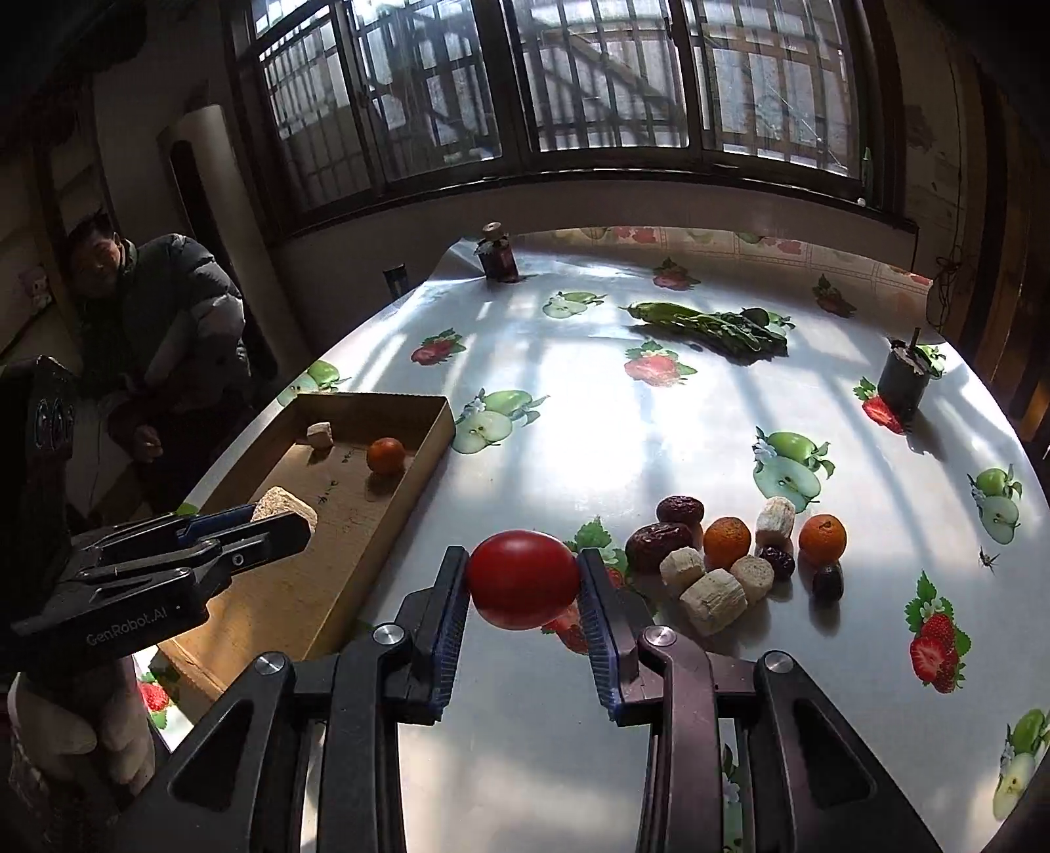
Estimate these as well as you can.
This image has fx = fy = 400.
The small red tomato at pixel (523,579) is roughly 1.2 in across.
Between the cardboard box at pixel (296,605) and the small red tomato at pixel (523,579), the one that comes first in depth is the small red tomato.
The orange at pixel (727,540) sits 8.5 in from the camera.
